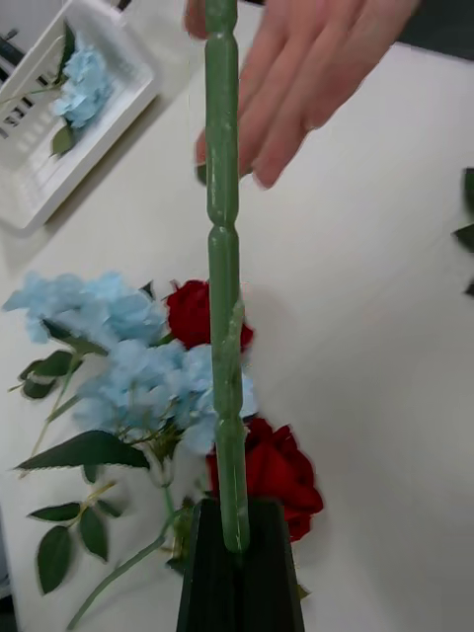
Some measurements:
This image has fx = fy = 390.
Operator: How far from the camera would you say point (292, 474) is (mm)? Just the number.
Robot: 259
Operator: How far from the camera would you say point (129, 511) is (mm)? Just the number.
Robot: 387
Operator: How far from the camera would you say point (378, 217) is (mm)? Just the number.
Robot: 358
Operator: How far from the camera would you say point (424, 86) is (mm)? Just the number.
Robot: 383
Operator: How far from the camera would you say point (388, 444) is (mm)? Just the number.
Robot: 289
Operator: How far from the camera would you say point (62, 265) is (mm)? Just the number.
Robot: 611
